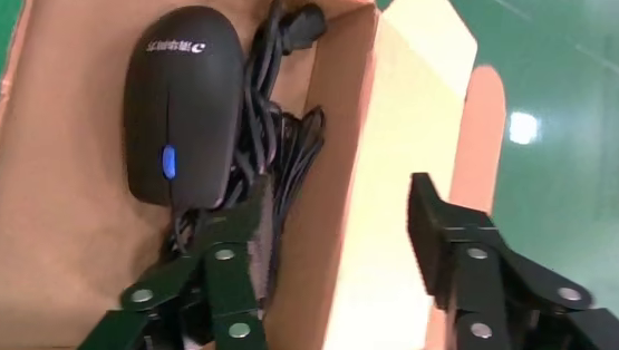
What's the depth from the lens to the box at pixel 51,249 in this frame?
That's 7.8 inches.
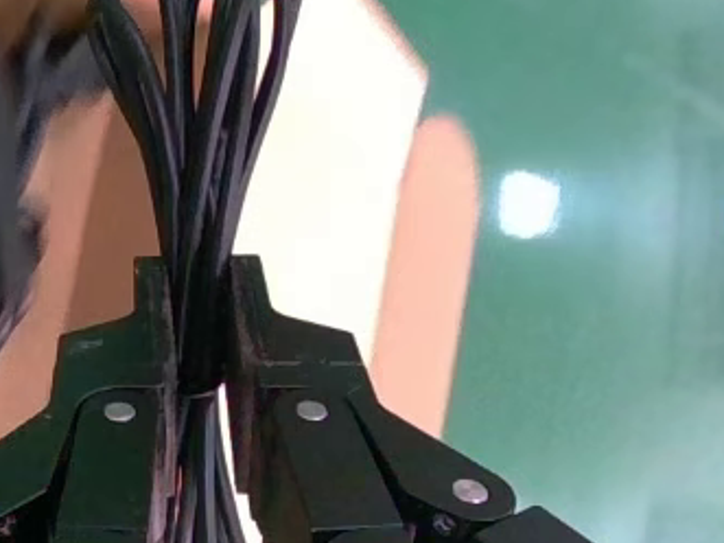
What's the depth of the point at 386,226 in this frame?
That's 15.1 inches.
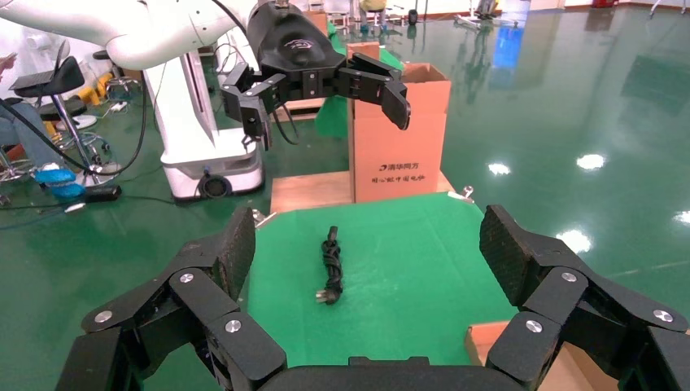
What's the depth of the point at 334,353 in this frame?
That's 22.1 inches.
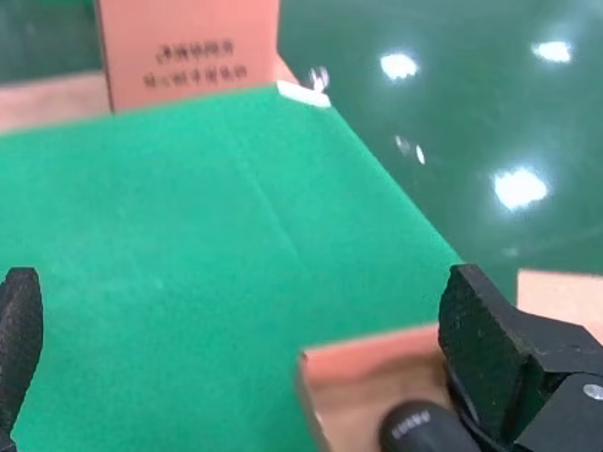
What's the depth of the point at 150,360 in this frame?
That's 18.0 inches.
